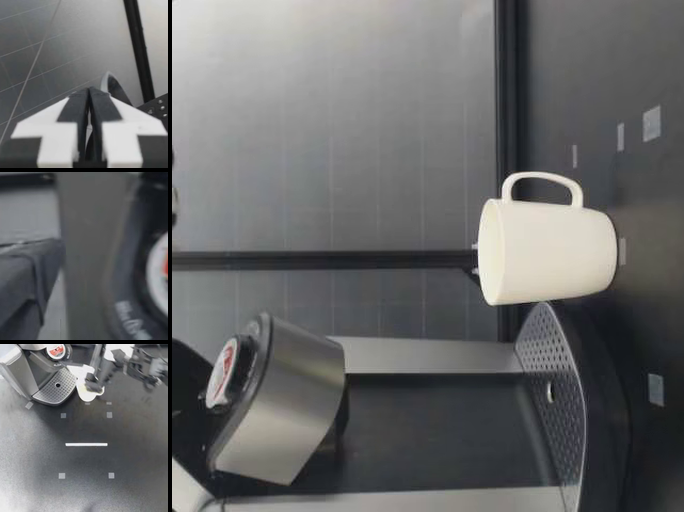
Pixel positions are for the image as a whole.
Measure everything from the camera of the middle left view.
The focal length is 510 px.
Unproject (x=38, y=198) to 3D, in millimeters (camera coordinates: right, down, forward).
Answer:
(-64, -81, 737)

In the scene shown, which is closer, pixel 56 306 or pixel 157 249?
pixel 157 249

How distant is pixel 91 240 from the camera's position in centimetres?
33.2

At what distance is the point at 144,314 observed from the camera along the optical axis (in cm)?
23.5

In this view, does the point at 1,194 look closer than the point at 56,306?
No

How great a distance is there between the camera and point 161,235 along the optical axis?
228 mm

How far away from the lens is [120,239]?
0.240 meters

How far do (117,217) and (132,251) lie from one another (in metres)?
0.073

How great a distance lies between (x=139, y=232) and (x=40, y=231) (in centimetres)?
44.9

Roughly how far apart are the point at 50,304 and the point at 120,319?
1.171 ft

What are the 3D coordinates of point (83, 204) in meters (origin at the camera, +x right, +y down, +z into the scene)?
(0.000, -0.032, 0.318)

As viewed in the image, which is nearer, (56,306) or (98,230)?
(98,230)

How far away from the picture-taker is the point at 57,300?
0.594m

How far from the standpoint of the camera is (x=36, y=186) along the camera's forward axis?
0.761 meters

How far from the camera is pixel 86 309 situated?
1.250 feet

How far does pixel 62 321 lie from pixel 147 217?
35.1 centimetres

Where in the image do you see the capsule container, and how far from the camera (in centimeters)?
(138,326), 23.5 centimeters

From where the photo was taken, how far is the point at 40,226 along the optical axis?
687mm
